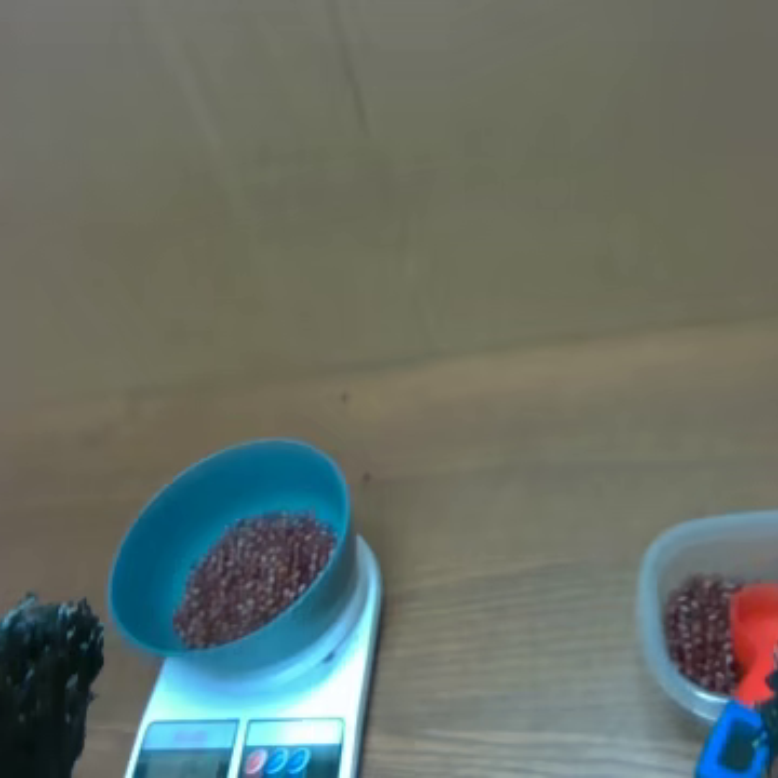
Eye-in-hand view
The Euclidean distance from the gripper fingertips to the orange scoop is 36.3 centimeters.
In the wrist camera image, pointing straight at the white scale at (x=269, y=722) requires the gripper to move down.
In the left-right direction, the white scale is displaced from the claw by 11.3 centimeters left.
